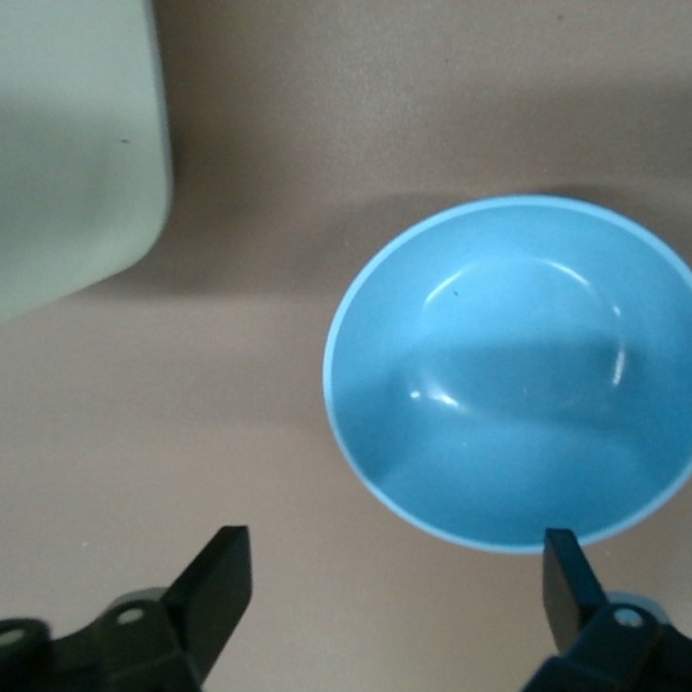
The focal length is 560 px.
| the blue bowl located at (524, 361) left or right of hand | right |
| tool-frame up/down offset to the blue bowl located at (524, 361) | 53 mm up |
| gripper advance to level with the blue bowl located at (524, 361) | 75 mm |
